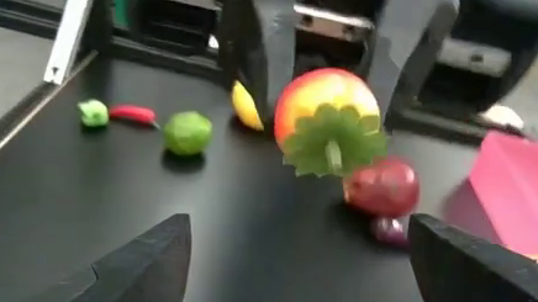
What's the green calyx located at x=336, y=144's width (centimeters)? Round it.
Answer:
2
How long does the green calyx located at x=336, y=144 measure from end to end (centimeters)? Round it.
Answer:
3
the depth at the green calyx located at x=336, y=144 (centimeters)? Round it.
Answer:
11
